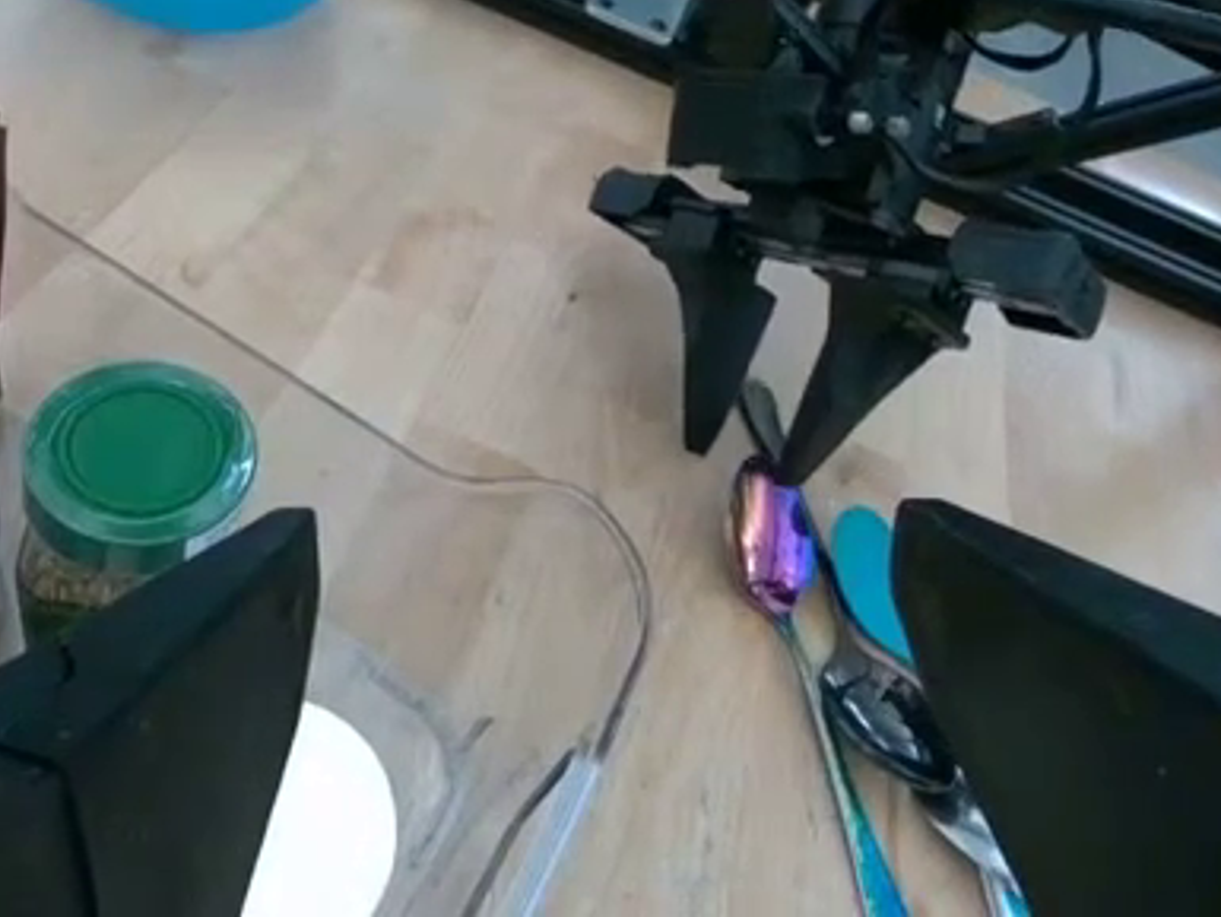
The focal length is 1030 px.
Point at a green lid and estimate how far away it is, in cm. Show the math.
Position in the image: (137, 452)
Edge pixels: (26, 468), (255, 468)
Span in the image = 255 - 26 = 229 px
Actual span ≈ 4.2 cm
Depth = focal length * actual span / span in the image = 1030 * 4.2 / 229 = 18.9 cm
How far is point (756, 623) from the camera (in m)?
0.35
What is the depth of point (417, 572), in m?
0.33
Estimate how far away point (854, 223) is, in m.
0.34
